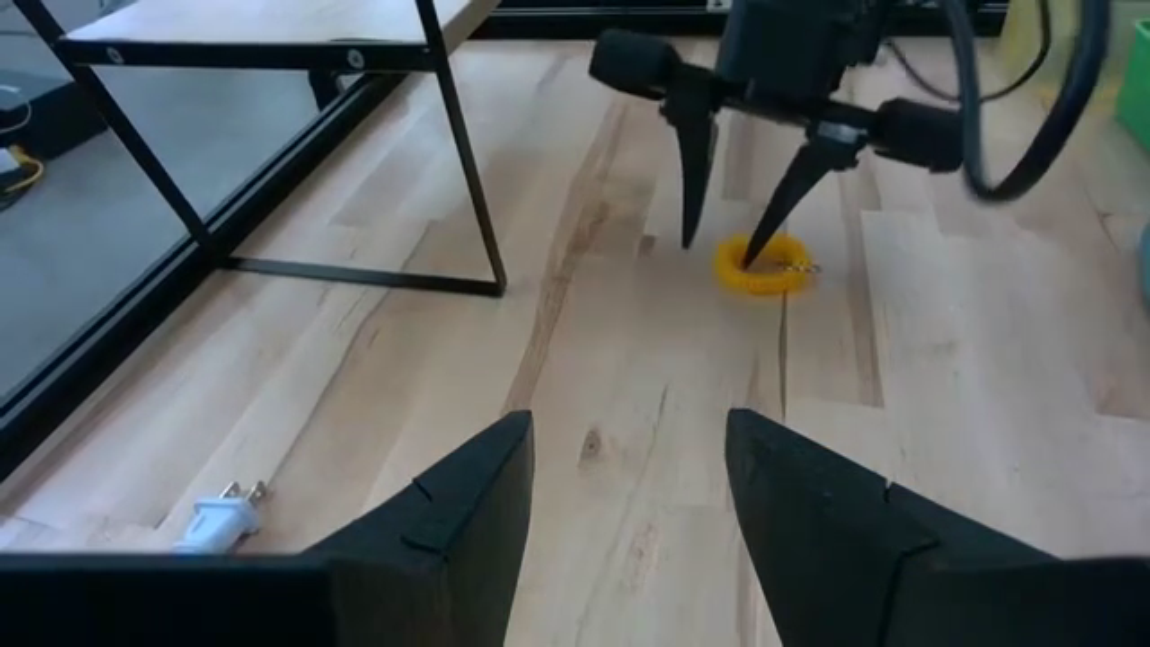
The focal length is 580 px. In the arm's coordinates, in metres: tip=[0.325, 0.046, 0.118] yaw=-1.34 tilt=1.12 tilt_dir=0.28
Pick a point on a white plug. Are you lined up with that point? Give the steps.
White plug: pixel (225, 520)
Spot straight below the gripper: (644, 645)
Offset right in the image ≈ -0.166 m
Offset up in the image ≈ 0.044 m
Image right, in the arm's axes = (cos(yaw), sin(yaw)) = (cos(-1.34), sin(-1.34)) = (0.229, -0.973)
Image up, in the arm's axes = (-sin(yaw), cos(yaw)) = (0.973, 0.229)
Move = offset right × image right + offset up × image up = -0.166 × (0.229, -0.973) + 0.044 × (0.973, 0.229) = (0.005, 0.172) m
Goal = tip + move = (0.325, 0.046) + (0.005, 0.172) = (0.330, 0.218) m
Length of the move = √(0.005² + 0.172²) = 0.172 m
Lined up (within 0.02 m)? 0.172 ≥ 0.02, so no
